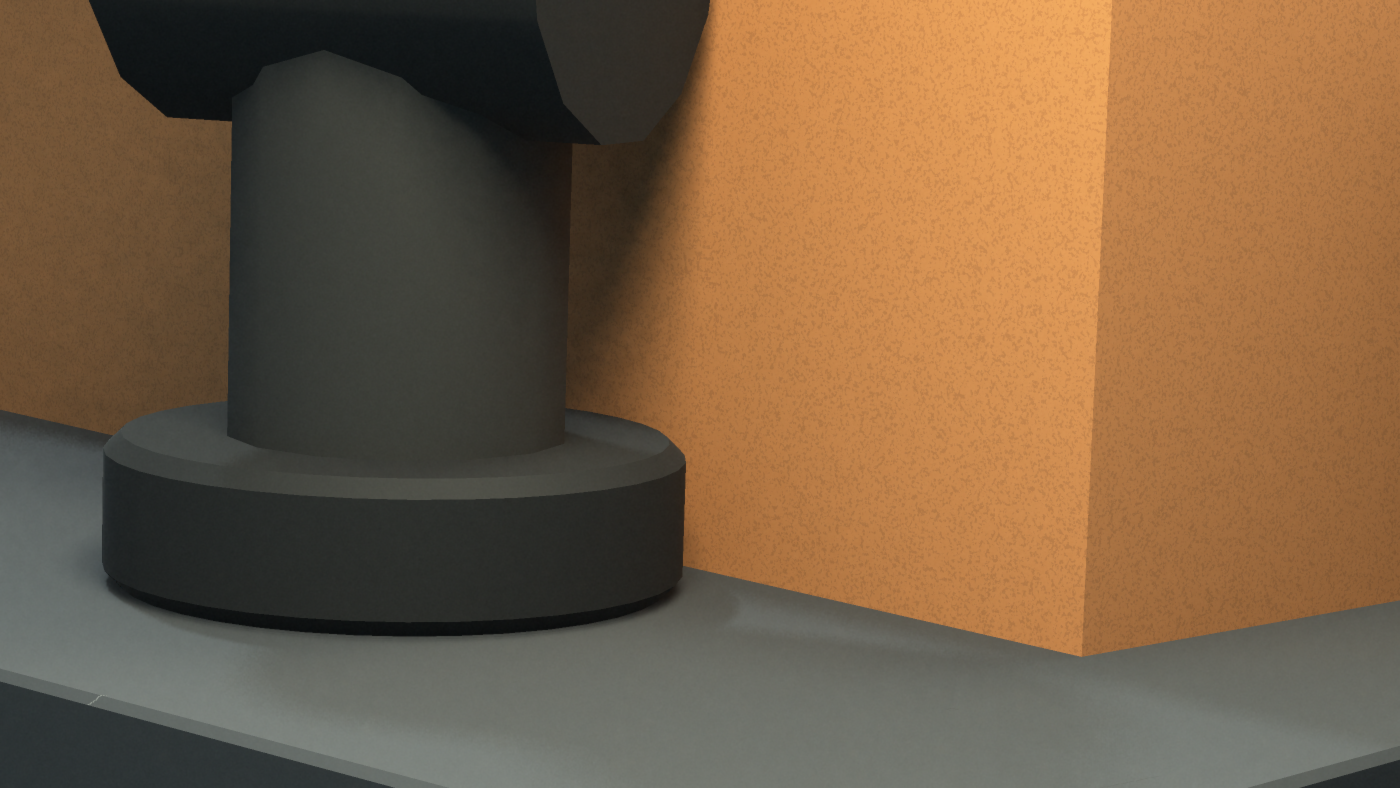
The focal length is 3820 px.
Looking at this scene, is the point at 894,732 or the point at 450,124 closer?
the point at 894,732

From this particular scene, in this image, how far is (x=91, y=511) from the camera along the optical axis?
979mm

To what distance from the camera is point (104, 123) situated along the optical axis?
1.10m

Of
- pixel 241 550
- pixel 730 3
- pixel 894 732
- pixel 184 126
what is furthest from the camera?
pixel 184 126

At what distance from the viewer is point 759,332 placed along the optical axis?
0.91 metres

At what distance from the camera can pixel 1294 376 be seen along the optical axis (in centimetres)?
87.7

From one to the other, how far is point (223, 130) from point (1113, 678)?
35.1 centimetres

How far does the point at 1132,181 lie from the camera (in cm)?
83.0

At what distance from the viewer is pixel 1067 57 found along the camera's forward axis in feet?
2.72

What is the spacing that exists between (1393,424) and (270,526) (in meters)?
0.27

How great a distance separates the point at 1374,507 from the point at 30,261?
0.43 m

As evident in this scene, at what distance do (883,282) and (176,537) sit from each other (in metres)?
0.17

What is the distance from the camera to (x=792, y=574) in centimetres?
90.3

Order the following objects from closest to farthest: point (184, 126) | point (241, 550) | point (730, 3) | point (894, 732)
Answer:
point (894, 732) → point (241, 550) → point (730, 3) → point (184, 126)

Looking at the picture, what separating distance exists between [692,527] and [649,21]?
0.13 m

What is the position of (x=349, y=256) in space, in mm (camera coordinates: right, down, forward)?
(-78, -31, 850)

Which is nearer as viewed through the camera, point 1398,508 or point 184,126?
point 1398,508

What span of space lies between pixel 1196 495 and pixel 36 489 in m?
0.32

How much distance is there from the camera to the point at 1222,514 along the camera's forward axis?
2.838 feet

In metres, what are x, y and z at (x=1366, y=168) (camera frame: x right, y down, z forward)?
(0.154, -0.052, 0.886)

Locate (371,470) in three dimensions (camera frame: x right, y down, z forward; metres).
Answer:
(-0.072, 0.017, 0.840)

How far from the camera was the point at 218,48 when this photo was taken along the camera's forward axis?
2.808ft

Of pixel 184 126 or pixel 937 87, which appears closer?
pixel 937 87
